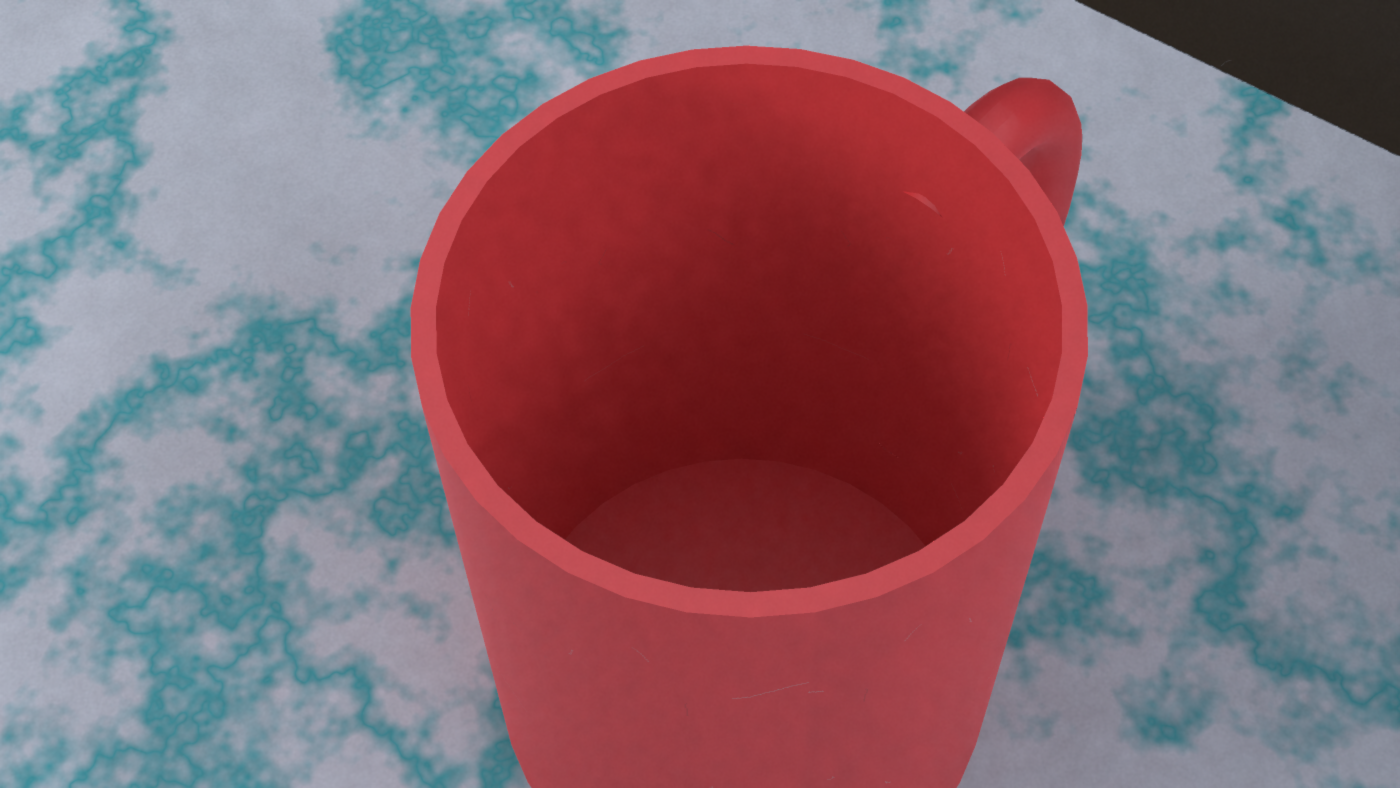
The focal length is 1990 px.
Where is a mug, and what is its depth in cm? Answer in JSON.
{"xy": [753, 413], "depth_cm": 33.1}
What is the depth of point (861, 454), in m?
0.332
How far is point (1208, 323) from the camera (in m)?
0.363
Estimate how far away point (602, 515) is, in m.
0.340
